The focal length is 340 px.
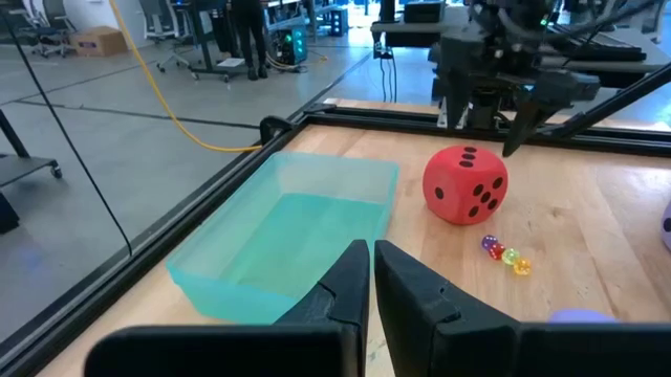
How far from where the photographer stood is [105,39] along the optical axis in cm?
496.2

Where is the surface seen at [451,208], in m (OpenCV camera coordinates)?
(0.145, 0.022, 0.434)

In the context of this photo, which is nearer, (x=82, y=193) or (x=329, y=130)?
(x=329, y=130)

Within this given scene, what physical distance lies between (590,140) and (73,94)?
16.284ft

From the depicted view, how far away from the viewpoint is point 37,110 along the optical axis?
3491 millimetres

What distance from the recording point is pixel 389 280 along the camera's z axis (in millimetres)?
86

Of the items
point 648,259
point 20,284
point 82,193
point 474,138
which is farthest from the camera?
point 82,193

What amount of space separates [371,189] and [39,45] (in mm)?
6756

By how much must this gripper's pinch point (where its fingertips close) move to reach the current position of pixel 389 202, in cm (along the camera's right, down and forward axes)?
(5.5, -0.5, 32.6)

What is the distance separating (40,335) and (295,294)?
23.7 centimetres

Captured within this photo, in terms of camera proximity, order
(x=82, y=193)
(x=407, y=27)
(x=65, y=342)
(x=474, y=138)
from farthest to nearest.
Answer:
(x=82, y=193), (x=407, y=27), (x=474, y=138), (x=65, y=342)

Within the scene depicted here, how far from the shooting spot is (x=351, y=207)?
48.9cm

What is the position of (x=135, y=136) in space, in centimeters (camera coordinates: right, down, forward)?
(-170.8, -46.5, 284.2)

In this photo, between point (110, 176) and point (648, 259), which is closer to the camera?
point (648, 259)

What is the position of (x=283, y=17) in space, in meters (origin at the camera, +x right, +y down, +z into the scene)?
(-0.719, -2.293, 4.434)

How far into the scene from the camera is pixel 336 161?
48.1 cm

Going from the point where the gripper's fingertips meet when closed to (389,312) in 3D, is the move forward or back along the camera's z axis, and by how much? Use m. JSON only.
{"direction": "back", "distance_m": 0.022}

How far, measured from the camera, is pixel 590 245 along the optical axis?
0.405 m

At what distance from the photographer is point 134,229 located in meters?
1.797

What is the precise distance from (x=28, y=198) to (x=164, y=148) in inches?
34.29

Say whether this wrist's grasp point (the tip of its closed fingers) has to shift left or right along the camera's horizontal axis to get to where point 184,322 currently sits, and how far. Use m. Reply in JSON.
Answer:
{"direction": "left", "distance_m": 0.165}

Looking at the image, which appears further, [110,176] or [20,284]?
[110,176]

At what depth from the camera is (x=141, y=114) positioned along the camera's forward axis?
129.21 inches

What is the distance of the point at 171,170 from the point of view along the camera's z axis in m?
2.330

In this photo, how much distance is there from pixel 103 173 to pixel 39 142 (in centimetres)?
101.6

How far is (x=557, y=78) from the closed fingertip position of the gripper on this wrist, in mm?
295

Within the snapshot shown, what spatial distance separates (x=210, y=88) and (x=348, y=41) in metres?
2.432
